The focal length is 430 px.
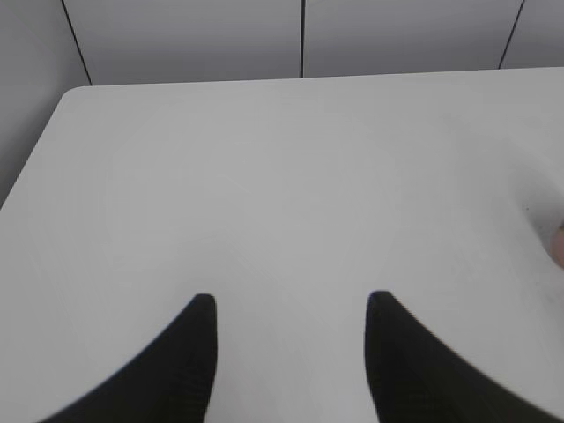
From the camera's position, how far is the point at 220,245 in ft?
1.54

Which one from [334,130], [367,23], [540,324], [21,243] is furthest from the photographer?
[367,23]

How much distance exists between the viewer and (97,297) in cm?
42.3

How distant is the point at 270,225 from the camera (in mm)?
490

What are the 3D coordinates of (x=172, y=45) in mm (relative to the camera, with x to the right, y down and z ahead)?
(-191, -263, 757)

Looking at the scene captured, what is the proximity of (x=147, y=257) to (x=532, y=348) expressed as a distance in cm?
37.5

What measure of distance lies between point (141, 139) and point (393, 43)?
479 mm

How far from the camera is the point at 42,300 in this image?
0.42 m

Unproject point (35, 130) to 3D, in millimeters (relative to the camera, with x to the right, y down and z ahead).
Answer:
(-372, -100, 661)

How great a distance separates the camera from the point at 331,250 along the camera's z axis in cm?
46.2

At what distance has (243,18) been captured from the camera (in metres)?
0.73

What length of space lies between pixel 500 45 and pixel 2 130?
0.83 m

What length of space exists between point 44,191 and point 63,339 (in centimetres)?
21.7

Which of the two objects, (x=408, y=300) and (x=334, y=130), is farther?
(x=334, y=130)

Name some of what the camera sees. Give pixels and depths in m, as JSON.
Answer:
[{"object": "bottle", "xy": [557, 244], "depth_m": 0.452}]

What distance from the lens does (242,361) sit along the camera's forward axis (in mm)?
375

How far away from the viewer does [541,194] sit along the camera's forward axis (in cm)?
52.7

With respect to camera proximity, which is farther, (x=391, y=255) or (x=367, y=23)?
(x=367, y=23)
